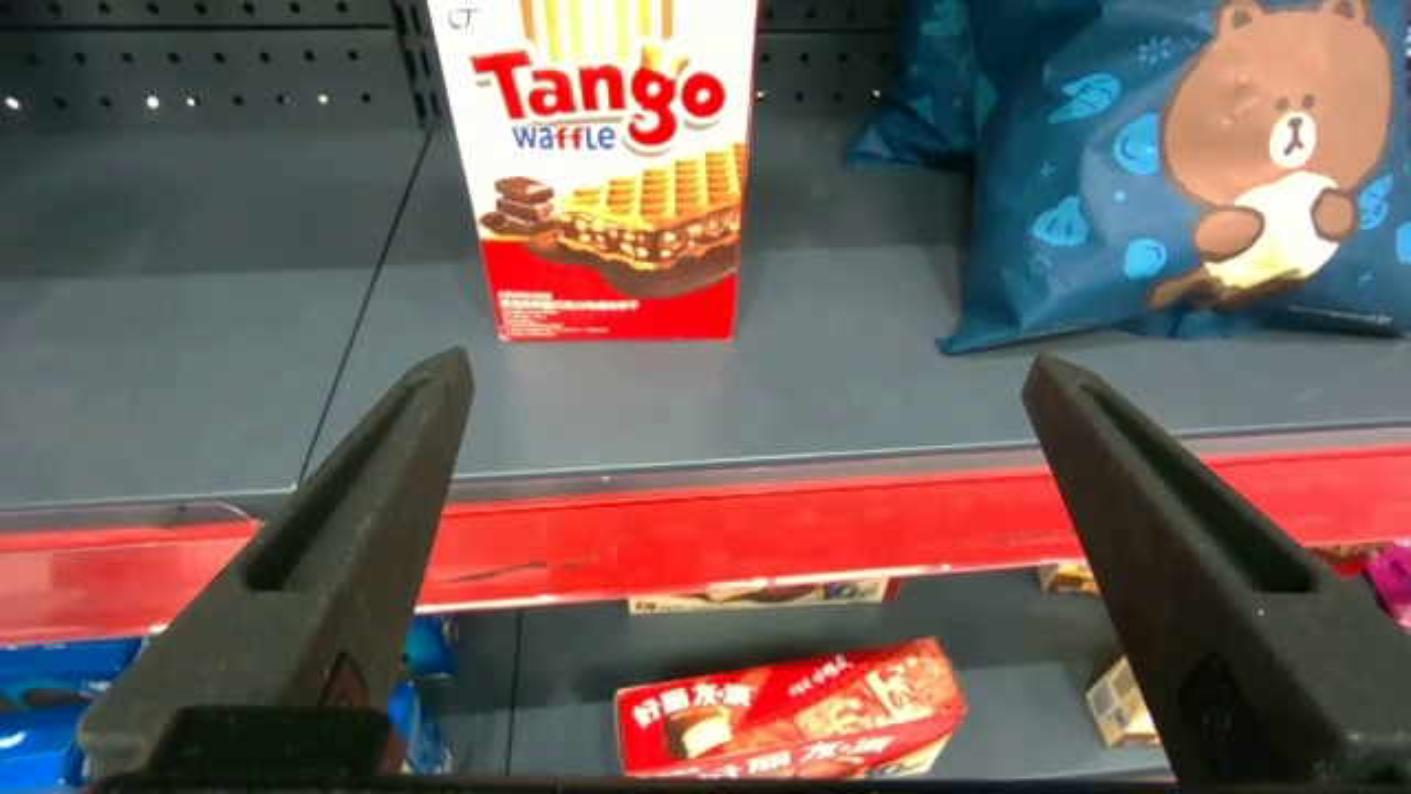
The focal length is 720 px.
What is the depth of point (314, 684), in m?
0.069
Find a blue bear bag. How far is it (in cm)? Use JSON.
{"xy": [1167, 164], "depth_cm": 26.2}
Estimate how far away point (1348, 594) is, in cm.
7.4
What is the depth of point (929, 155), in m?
0.412
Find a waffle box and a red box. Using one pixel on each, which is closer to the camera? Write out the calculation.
Waffle box: pixel (607, 164), depth ≈ 24.7 cm
Red box: pixel (785, 706), depth ≈ 50.6 cm
Depths: 24.7 < 50.6
Answer: waffle box
